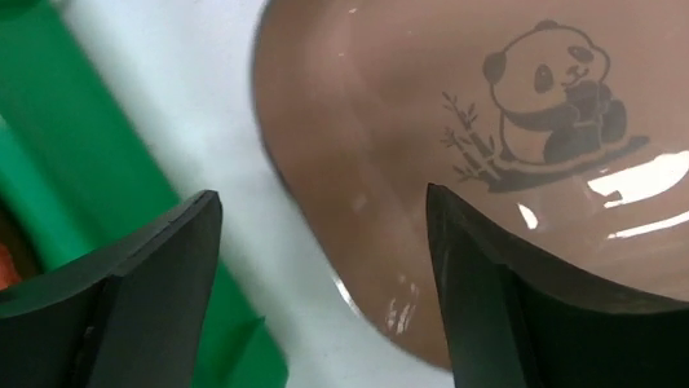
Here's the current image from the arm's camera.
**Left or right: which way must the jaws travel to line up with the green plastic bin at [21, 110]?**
Left

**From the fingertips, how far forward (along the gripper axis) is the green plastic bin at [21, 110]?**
0.7 inches

